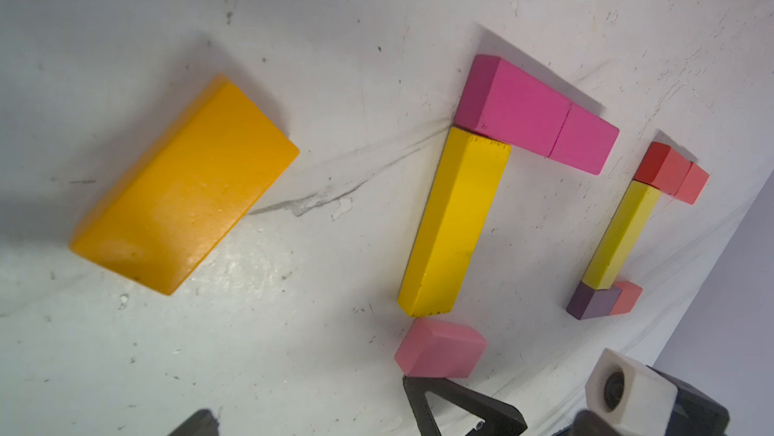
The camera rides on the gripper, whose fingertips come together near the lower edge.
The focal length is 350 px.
Determine the left-right offset of the yellow block at [197, 179] from the fingertips. No need to be exact. Answer in a sentence. -> It's 57 millimeters to the left.
What depth would a depth sensor at the camera report for the long yellow bar at [639, 199]? No need to be exact. Tell me briefly. -> Roughly 277 millimeters from the viewpoint.
Are my fingertips within 150 millimeters of the purple block at [590, 303]? Reply YES or NO. -> NO
What's the horizontal offset of the pink block at [439, 350] from the tool tip in this view? No need to be exact. Tell me briefly. -> Best guess: 24 millimeters to the right.
By how much, and which way, is the long yellow bar at [639, 199] off to the side of the gripper? No need to be exact. Tell me briefly. -> Roughly 189 millimeters to the right.
How far should the end effector advance along its axis to be level with the yellow block at [197, 179]? No need to be exact. Tell me briefly. -> Approximately 34 millimeters.
